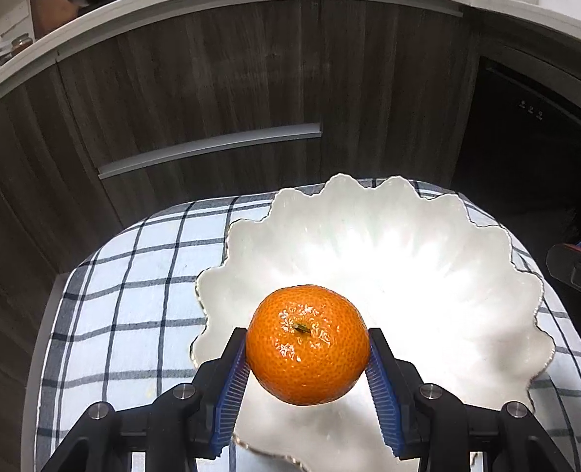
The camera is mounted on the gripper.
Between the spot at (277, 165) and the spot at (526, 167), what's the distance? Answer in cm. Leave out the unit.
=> 60.3
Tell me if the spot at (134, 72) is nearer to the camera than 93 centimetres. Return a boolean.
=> True
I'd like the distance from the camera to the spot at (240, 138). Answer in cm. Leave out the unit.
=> 68.7
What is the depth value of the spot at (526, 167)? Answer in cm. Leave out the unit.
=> 49.7
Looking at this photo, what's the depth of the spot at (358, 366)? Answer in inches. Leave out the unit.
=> 3.6
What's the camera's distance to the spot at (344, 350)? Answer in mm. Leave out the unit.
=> 89
